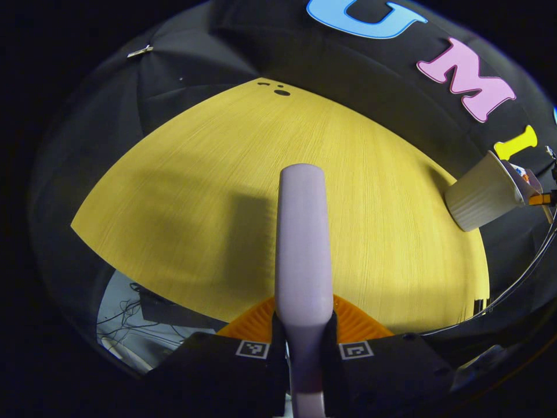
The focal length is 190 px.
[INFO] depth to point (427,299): 22 centimetres.
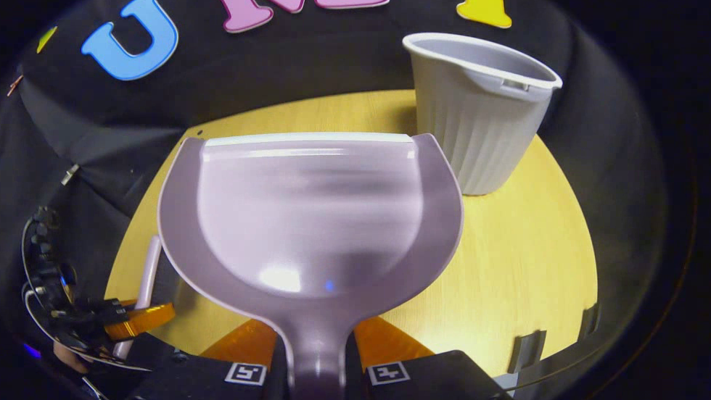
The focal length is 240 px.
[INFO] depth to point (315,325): 11 centimetres.
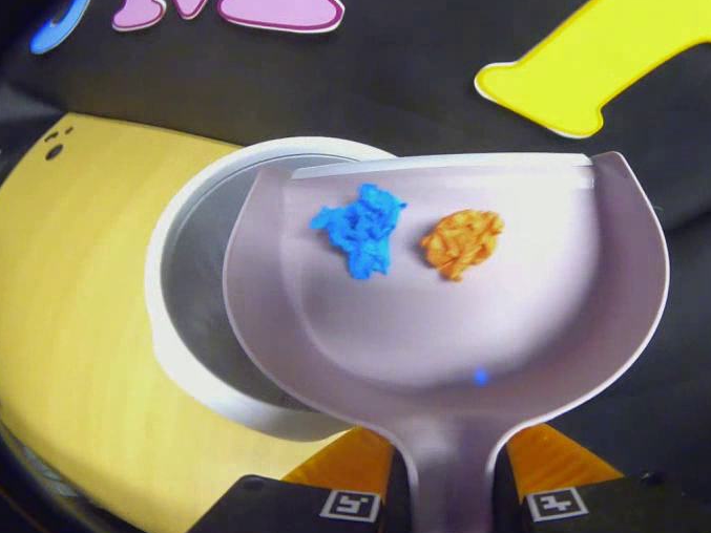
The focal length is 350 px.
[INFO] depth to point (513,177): 16 centimetres.
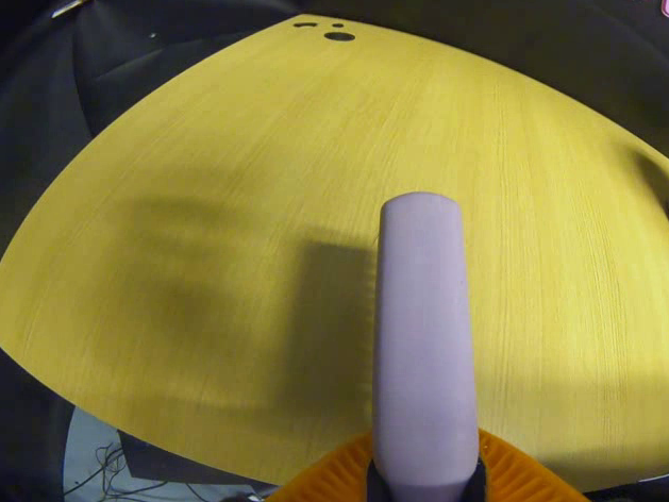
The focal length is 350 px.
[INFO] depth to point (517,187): 32 centimetres.
